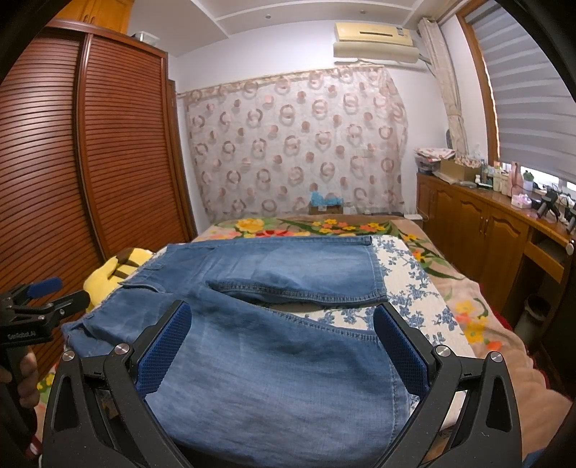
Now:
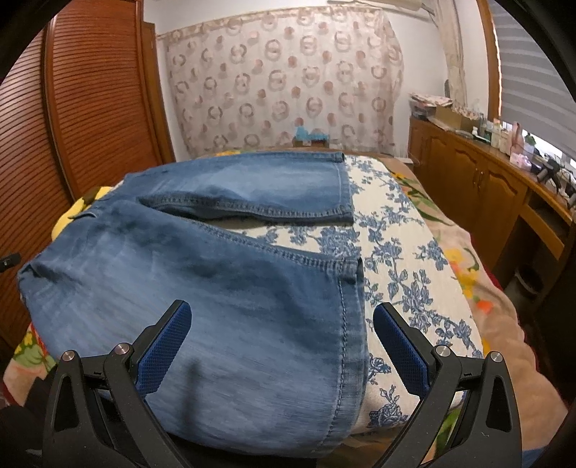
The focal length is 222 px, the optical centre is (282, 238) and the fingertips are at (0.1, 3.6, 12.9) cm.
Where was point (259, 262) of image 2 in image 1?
[333, 341]
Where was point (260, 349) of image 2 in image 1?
[338, 397]
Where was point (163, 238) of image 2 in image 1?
[248, 324]
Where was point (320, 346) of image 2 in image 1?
[379, 390]
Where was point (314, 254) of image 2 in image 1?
[367, 331]
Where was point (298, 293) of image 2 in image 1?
[362, 359]
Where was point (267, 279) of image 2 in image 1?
[340, 352]
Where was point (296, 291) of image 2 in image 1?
[361, 358]
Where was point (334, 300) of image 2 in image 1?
[385, 361]
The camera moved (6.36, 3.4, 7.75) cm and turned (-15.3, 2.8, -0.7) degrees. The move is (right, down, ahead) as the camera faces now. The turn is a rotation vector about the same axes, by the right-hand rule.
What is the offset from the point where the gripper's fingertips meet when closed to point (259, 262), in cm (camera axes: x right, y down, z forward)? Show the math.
Match in image 1: (333, 341)
Lens distortion: too large to triangulate
Depth by eye ≈ 17.5 cm
Right of the camera = (x - centre x) × depth / focal length = (259 - 282) × 17.5 / 222 = -1.8 cm
Down from the camera = (y - centre y) × depth / focal length = (262 - 238) × 17.5 / 222 = 1.9 cm
Offset = (right, down, depth) - fingertips = (-1.8, 1.9, 17.5) - (0.1, 3.6, 12.9) = (-1.9, -1.7, 4.6) cm
Between the fingers? no
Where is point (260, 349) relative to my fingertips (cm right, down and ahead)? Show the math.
Match in image 1: (338, 397)
Lens distortion: too large to triangulate
Depth by eye ≈ 13.5 cm
Right of the camera ≈ -1.4 cm
Down from the camera ≈ 7.5 cm
Offset = (right, down, depth) - fingertips = (-1.4, 7.5, 13.5) - (0.1, 3.6, 12.9) = (-1.5, 3.9, 0.6) cm
Between the fingers? no
